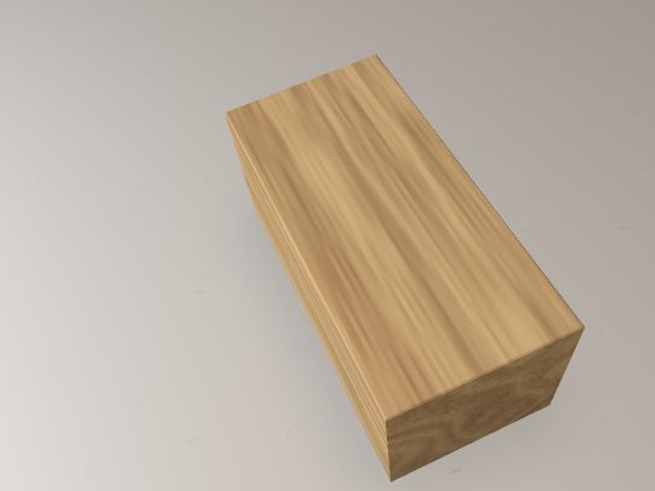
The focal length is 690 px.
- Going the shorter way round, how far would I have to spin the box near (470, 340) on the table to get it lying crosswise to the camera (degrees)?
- 66 deg
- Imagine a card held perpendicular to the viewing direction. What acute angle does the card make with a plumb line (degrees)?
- 55 deg
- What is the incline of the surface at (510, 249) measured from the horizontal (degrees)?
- 0 deg
